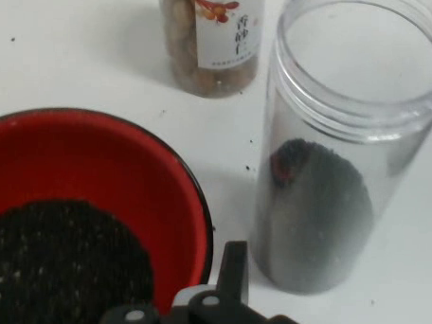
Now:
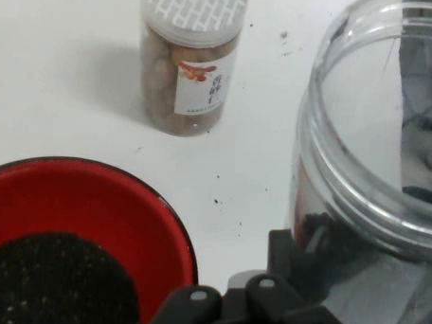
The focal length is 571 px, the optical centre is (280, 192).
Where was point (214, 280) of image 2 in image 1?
hidden
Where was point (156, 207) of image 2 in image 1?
[168, 162]
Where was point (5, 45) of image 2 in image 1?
[25, 9]
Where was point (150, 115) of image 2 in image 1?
[176, 75]
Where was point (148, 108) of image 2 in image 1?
[173, 67]
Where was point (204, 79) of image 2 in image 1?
[226, 19]
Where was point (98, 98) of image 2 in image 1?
[120, 59]
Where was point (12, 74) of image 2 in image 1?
[31, 37]
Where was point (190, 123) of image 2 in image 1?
[218, 81]
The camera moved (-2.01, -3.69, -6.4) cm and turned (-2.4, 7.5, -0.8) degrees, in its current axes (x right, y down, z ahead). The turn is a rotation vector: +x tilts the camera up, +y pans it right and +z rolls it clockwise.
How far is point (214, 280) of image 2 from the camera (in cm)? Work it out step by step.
Match in image 1: hidden, so can't triangulate
Depth by eye ≈ 39.5 cm
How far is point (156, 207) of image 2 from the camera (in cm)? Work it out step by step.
Match in image 1: (168, 162)
Lens distortion: small
Without the rotation = (168, 162) rotated by (2.4, -7.5, 0.8) degrees = (88, 134)
Shift in y = 134 - 207 = -73 px
Pixels from centre = 134 - 192 = -58 px
Depth = (focal length × move down - pixels from centre × move ahead) / shift = (571 × (-3.69) - (-58) × (-6.4)) / (-73) = (-2106.99 - 371.2) / (-73) = -2478.19 / (-73) = 33.9 cm
